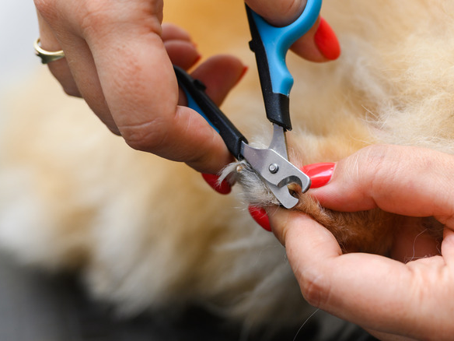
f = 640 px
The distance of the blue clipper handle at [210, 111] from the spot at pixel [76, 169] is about 10.8cm.
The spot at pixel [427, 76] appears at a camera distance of 24.0cm.
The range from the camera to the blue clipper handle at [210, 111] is 22.8cm.
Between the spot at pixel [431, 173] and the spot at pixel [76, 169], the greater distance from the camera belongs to the spot at pixel [76, 169].
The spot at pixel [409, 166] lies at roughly 20.0cm from the camera.
